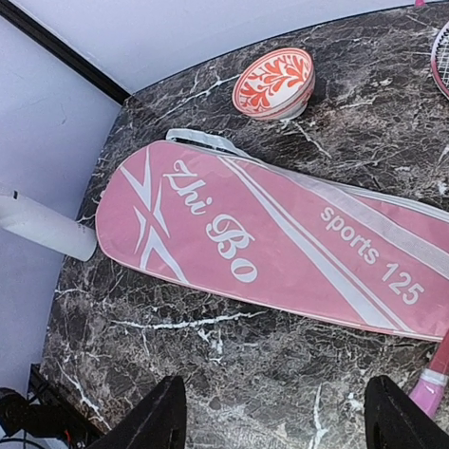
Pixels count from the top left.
Follow the gripper's pointing line: does it get within 4.1 cm of the small red-and-white patterned bowl seen at x=273, y=90?
(A) No
(B) Yes

A

In which direction and by how much should the end effector translate sideways to align with the handle seen at x=427, y=394?
(A) right: 11.9 cm
(B) left: 11.9 cm

A

How deep is the handle seen at x=427, y=394 relative to the fingertips, in the gripper's pointing direction?
(A) 4.4 cm
(B) 7.4 cm

B

